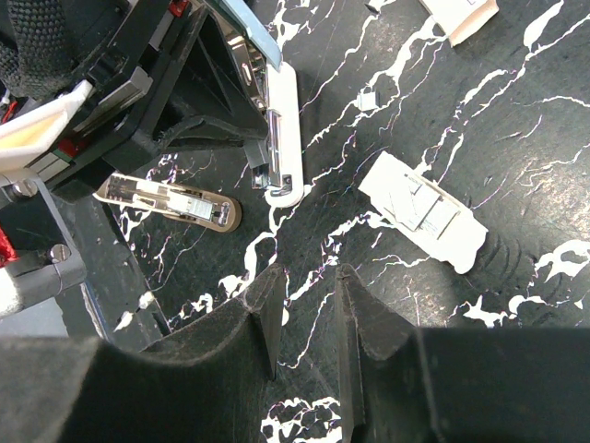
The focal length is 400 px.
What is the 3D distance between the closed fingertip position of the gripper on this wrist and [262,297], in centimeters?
4.3

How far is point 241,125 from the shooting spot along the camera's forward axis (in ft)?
0.758

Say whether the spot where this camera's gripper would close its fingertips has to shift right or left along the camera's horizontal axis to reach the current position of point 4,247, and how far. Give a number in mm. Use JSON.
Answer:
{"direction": "left", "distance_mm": 76}

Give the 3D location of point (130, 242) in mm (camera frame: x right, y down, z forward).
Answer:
(-154, 20, 389)

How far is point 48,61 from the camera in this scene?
0.479 ft

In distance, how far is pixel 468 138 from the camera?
22.1 cm

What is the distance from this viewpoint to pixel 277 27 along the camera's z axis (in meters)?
0.308

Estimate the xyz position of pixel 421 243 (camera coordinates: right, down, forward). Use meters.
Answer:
(0.072, 0.012, 0.222)

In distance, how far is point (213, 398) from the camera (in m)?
0.061

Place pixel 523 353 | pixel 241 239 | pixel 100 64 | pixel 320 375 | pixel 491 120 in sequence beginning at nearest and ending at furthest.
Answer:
pixel 523 353 < pixel 100 64 < pixel 491 120 < pixel 320 375 < pixel 241 239

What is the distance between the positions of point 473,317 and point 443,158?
3.63 inches

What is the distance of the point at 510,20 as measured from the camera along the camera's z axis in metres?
0.213

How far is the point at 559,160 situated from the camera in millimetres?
194

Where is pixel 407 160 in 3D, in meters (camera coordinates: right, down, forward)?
(0.069, -0.038, 0.241)

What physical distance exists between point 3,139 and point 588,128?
0.791 ft

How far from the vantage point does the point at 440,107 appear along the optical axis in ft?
0.760

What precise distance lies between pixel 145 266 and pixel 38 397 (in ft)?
1.189

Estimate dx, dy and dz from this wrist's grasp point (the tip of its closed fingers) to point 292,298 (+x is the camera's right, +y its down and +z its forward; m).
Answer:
(-0.006, 0.035, 0.132)

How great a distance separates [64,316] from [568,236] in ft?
1.537

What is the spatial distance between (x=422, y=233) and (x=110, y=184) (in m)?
0.230

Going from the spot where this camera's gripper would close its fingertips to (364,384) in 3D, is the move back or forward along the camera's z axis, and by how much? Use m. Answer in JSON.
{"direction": "back", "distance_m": 0.092}

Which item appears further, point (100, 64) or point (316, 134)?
point (316, 134)

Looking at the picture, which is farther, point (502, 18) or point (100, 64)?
point (502, 18)

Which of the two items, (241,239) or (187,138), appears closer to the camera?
(187,138)

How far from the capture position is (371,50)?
0.261 metres

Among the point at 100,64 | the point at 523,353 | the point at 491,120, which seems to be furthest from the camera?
the point at 491,120

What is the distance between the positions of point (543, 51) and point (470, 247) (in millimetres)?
112
